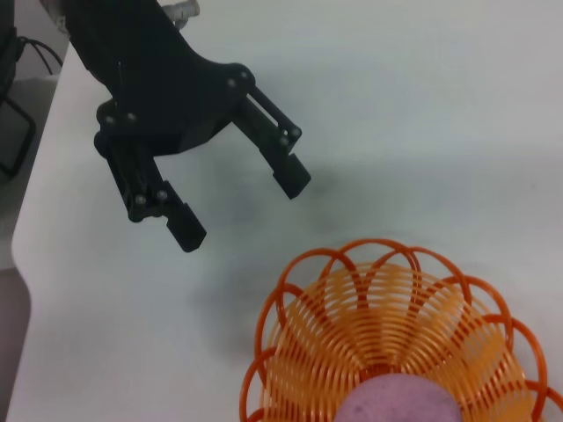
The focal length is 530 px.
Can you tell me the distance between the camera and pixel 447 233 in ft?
1.022

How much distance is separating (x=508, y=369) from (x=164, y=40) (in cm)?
21.7

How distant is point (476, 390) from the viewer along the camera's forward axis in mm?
234

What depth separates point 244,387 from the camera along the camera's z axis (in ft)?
0.709

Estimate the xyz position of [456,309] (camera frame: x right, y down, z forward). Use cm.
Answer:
(7.9, 4.6, 25.1)

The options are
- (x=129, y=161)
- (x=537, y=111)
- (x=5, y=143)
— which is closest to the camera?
(x=129, y=161)

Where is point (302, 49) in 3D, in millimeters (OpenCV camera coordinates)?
(12, -136, 447)

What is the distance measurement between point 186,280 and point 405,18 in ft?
0.992

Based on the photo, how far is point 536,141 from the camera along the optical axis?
1.154 feet

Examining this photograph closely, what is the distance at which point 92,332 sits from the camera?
0.292 metres

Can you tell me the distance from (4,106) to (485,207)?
2.228 ft

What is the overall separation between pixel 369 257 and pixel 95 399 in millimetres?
162

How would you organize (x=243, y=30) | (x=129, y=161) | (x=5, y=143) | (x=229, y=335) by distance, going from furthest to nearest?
(x=5, y=143)
(x=243, y=30)
(x=229, y=335)
(x=129, y=161)

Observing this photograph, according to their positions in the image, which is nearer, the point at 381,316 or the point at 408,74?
the point at 381,316

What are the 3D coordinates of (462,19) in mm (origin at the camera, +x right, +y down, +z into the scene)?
(147, -162, 452)

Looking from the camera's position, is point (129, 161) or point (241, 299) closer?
point (129, 161)

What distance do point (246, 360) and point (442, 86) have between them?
251 millimetres

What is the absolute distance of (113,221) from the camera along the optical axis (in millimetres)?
342

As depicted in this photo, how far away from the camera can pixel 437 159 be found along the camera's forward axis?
0.350 metres

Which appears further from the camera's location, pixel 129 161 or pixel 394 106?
pixel 394 106

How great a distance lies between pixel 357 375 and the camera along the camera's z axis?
9.89 inches

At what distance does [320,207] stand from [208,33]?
230 millimetres

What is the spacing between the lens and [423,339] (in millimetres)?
256
